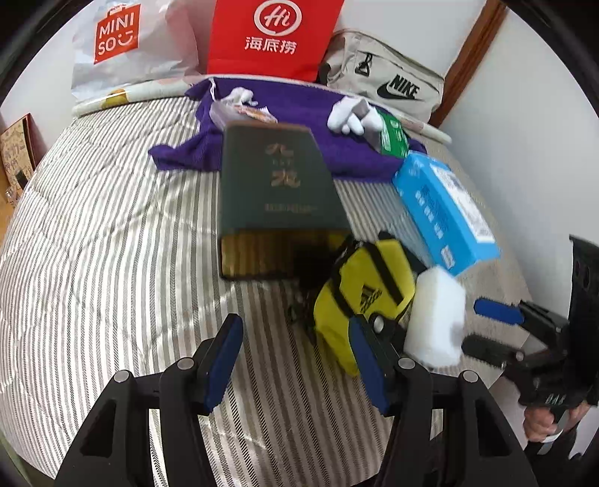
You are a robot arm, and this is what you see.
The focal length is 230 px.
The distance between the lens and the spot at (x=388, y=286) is 6.8 inches.
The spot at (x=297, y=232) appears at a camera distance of 4.8 inches.
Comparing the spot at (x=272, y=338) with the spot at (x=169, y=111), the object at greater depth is the spot at (x=169, y=111).
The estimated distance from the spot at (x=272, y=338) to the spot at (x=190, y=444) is 4.4 inches.
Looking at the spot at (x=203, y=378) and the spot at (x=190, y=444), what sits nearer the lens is the spot at (x=190, y=444).
